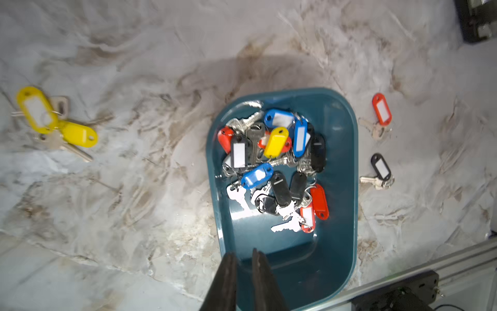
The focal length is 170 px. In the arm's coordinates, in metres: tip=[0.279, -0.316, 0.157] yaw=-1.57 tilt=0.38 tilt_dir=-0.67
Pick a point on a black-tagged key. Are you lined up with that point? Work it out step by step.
Black-tagged key: at (278, 180)
Where the gripper would land: (221, 185)
Error right in the image ≈ 0.080 m
Error up in the image ≈ -0.001 m
Image right, in the arm's axes = (cos(yaw), sin(yaw)) = (cos(-1.57), sin(-1.57)) = (0.001, -1.000)
Image up, in the arm's axes = (-sin(yaw), cos(yaw)) = (1.000, 0.001)
Move = error right · image right + error up · image up = 0.080 · (0.001, -1.000) + (-0.001) · (1.000, 0.001) = (-0.001, -0.080) m
Goal = tip + move = (0.279, -0.316) + (-0.001, -0.080) = (0.278, -0.396) m
Distance to move = √((-0.001)² + (-0.080)²) = 0.080 m
Lined up (within 0.02 m)? 0.080 ≥ 0.02, so no
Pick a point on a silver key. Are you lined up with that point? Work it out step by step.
Silver key: at (235, 192)
Where the gripper would land: (221, 185)
Error right in the image ≈ 0.020 m
Error up in the image ≈ -0.013 m
Image right, in the arm's axes = (cos(yaw), sin(yaw)) = (cos(-1.57), sin(-1.57)) = (0.001, -1.000)
Image up, in the arm's axes = (-sin(yaw), cos(yaw)) = (1.000, 0.001)
Move = error right · image right + error up · image up = 0.020 · (0.001, -1.000) + (-0.013) · (1.000, 0.001) = (-0.013, -0.020) m
Goal = tip + move = (0.279, -0.316) + (-0.013, -0.020) = (0.266, -0.336) m
Distance to move = √((-0.013)² + (-0.020)²) = 0.024 m
Lined up (within 0.02 m)? 0.024 ≥ 0.02, so no
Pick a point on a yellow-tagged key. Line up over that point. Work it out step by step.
Yellow-tagged key: at (278, 136)
Where the gripper would land: (221, 185)
Error right in the image ≈ 0.072 m
Error up in the image ≈ 0.057 m
Image right, in the arm's axes = (cos(yaw), sin(yaw)) = (cos(-1.57), sin(-1.57)) = (0.001, -1.000)
Image up, in the arm's axes = (-sin(yaw), cos(yaw)) = (1.000, 0.001)
Move = error right · image right + error up · image up = 0.072 · (0.001, -1.000) + 0.057 · (1.000, 0.001) = (0.057, -0.072) m
Goal = tip + move = (0.279, -0.316) + (0.057, -0.072) = (0.336, -0.388) m
Distance to move = √(0.057² + (-0.072)²) = 0.092 m
Lined up already (within 0.02 m)? 0.092 ≥ 0.02, so no
